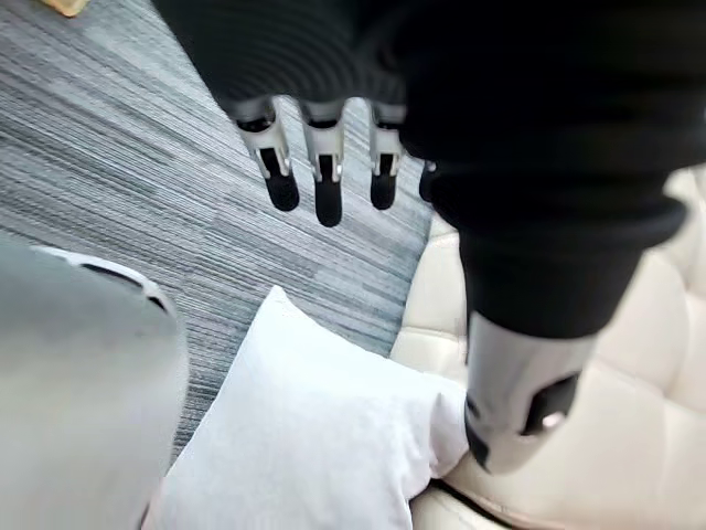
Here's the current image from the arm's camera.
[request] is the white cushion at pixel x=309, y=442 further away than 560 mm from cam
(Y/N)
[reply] N.
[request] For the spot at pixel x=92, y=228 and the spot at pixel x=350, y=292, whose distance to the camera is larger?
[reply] The spot at pixel x=350, y=292.
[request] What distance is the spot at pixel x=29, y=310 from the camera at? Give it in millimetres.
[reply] Around 122 mm.
